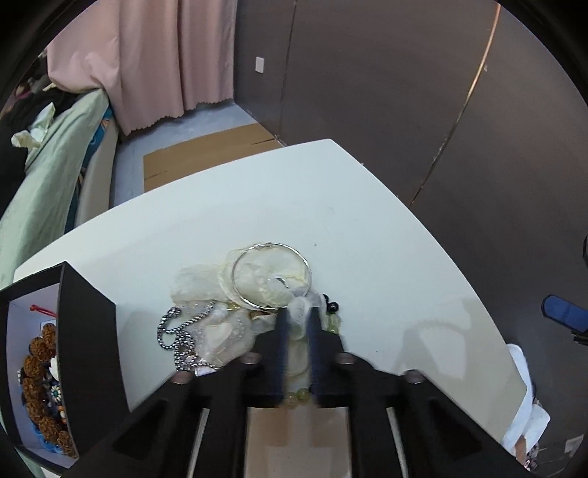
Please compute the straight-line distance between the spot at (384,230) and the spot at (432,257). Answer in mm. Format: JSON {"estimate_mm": 47}
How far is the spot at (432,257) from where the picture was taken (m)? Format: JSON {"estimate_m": 0.164}
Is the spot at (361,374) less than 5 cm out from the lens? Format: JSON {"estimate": false}
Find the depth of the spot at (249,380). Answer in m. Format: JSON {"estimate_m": 0.071}
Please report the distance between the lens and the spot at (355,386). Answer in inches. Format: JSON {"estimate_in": 2.5}
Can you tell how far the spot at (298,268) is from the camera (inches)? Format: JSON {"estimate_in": 5.8}
